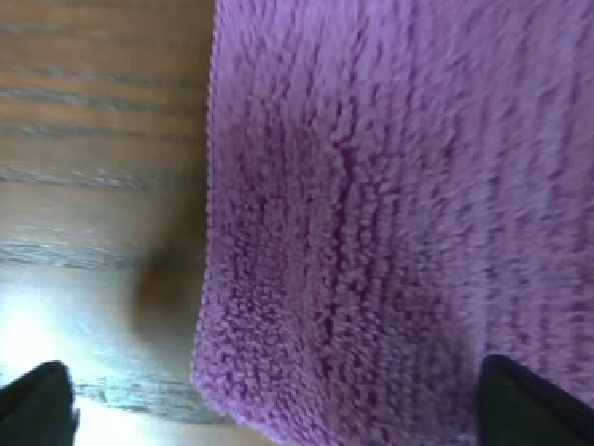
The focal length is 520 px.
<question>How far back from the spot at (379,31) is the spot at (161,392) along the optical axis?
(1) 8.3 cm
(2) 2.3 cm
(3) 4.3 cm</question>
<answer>2</answer>
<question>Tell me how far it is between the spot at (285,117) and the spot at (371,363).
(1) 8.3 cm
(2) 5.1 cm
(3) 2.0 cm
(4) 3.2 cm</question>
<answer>2</answer>
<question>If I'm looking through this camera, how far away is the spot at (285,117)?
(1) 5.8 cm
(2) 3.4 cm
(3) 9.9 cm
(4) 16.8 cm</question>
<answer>3</answer>
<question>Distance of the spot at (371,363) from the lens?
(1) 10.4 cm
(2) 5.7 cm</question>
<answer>1</answer>
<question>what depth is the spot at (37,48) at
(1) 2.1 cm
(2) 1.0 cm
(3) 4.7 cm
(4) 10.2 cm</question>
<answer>4</answer>
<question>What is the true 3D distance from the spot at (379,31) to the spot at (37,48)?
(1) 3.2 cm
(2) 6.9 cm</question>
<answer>2</answer>
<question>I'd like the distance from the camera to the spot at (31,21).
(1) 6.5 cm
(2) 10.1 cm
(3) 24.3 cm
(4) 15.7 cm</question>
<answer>2</answer>
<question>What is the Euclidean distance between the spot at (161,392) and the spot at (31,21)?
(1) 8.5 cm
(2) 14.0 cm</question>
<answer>1</answer>
